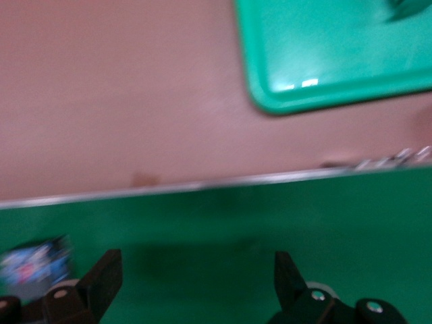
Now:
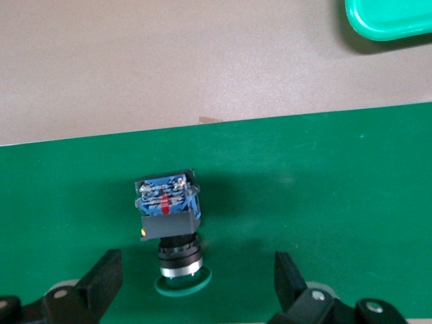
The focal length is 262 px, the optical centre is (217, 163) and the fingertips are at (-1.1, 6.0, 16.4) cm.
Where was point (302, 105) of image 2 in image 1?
[222, 164]
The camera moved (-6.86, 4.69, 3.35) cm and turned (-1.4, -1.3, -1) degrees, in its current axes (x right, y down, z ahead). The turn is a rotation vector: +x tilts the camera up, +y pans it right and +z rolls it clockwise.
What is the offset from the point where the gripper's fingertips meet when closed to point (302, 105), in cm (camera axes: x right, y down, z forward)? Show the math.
Match in image 1: (222, 164)
Lens distortion: small
With the camera's turn undone = (222, 164) rotated by (1.4, 1.3, 1) degrees = (228, 158)
Shift in x = 228 - 302 = -74 px
Pixels from centre = 228 - 217 = 11 px
Depth = (focal length * move right - pixels from centre * move ahead) / shift = (262 * (-6.86) - 11 * 3.35) / (-74) = (-1797.32 - 36.85) / (-74) = -1834.17 / (-74) = 24.8 cm
Right of the camera = (x - centre x) * depth / focal length = (302 - 217) * 24.8 / 262 = 8.0 cm
Down from the camera = (y - centre y) * depth / focal length = (105 - 163) * 24.8 / 262 = -5.5 cm
From the fingertips = (right, down, depth) - fingertips = (8.0, -5.5, 24.8) - (-1.1, 6.0, 16.4) = (9.1, -11.5, 8.4) cm
Is that point where the fingertips would close? no
